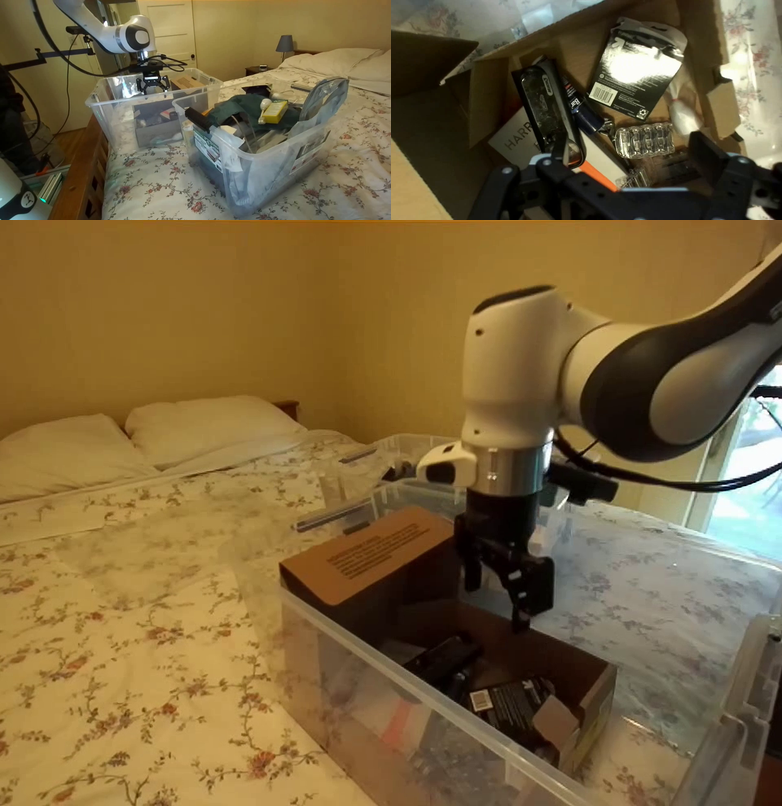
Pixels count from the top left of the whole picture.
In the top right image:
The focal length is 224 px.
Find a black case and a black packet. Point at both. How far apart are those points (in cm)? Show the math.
Black case: pixel (546, 113), depth ≈ 28.7 cm
Black packet: pixel (632, 73), depth ≈ 28.5 cm
Gap across the image ≈ 12.1 cm
Depth gap = 28.7 - 28.5 = 0.2 cm
Straight-line distance = √(gap across the image² + depth gap²) = √(12.1² + 0.2²) = 12.1 cm
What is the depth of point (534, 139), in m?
0.329
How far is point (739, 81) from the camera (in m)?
0.321
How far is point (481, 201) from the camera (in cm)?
8.7
